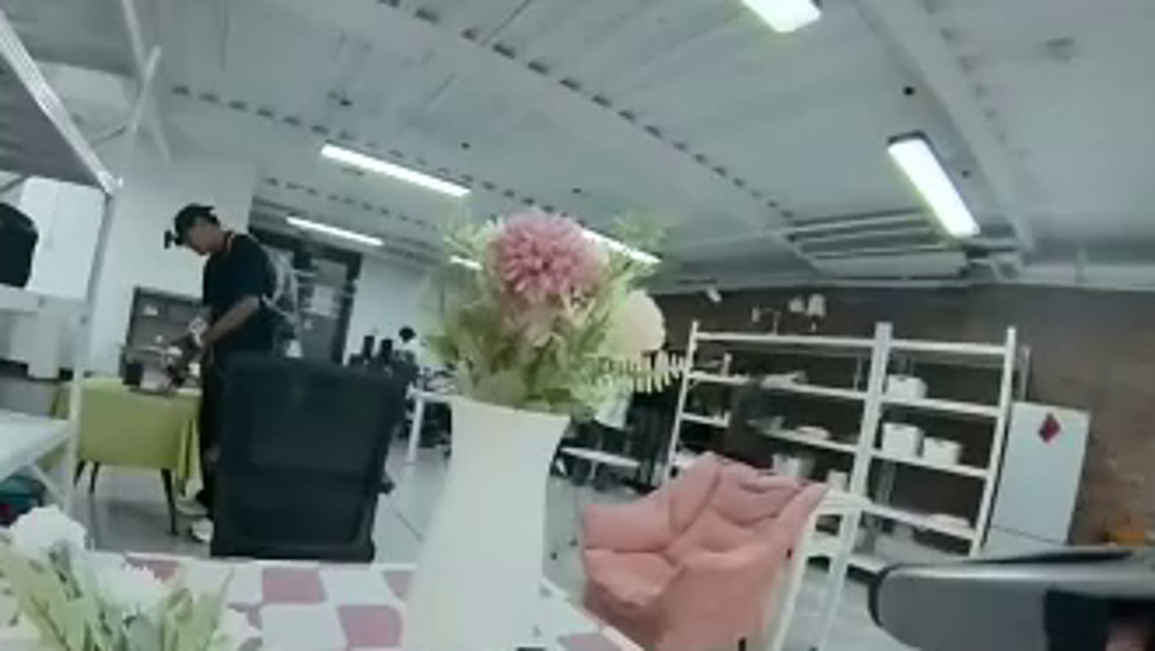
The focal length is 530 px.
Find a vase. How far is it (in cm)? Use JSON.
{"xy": [481, 579], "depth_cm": 31.7}
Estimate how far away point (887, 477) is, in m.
3.748
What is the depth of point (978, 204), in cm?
280.4
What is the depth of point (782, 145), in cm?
300.8
